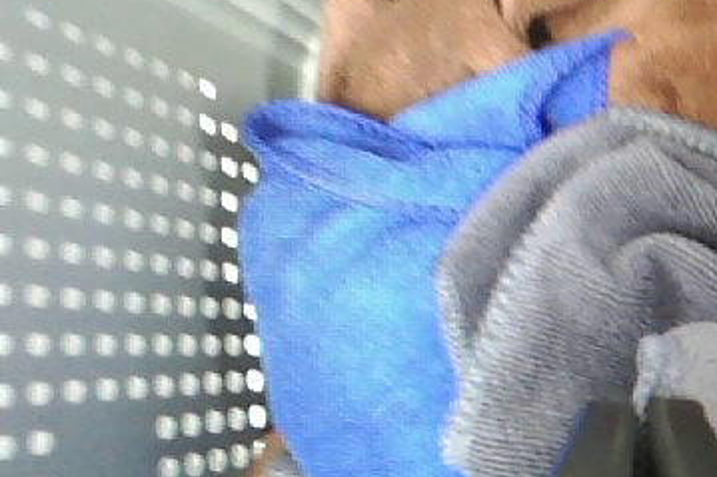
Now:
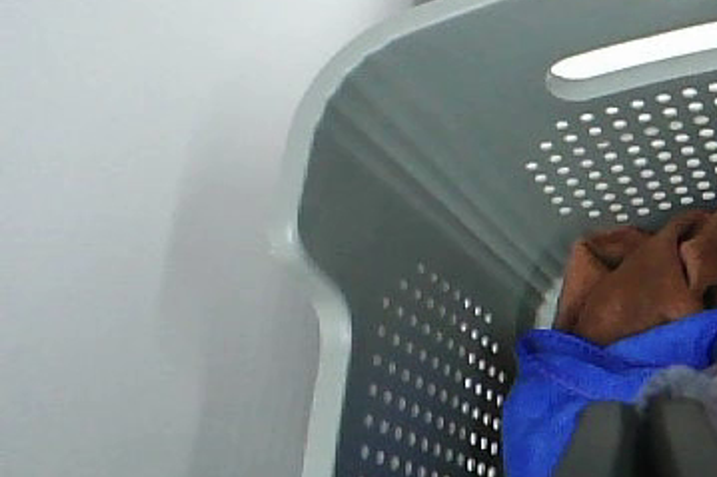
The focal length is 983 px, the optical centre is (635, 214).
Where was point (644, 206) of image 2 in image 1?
out of view
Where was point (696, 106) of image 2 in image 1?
out of view
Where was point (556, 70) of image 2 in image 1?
out of view
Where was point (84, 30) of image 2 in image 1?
out of view
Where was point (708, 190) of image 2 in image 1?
out of view
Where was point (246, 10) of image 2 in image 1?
out of view
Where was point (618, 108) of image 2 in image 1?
out of view
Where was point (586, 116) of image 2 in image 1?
out of view
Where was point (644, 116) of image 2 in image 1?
out of view
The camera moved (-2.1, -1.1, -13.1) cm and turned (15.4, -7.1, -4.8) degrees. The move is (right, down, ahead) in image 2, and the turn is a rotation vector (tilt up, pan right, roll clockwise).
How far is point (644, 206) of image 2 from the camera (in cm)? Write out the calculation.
In image 1: out of view, so can't triangulate
Depth: about 43.7 cm
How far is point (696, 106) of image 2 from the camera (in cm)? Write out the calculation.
In image 1: out of view, so can't triangulate
Depth: about 37.9 cm
